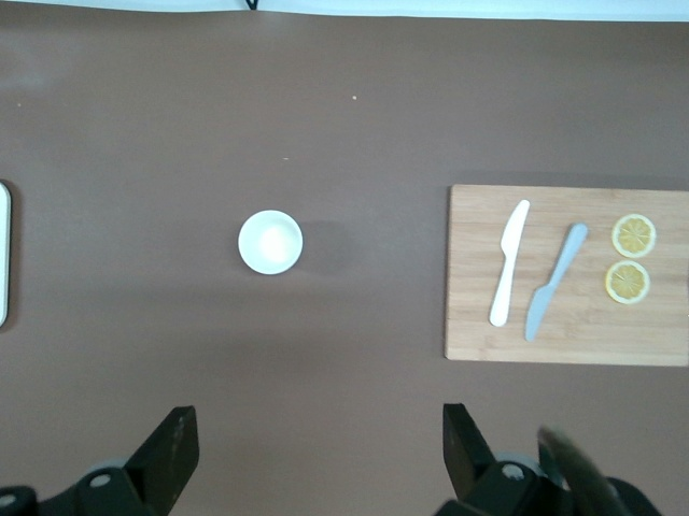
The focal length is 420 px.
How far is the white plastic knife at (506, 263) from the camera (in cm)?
56.6
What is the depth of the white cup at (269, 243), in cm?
50.5
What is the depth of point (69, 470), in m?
0.581
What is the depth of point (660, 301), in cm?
55.7
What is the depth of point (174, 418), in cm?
13.7
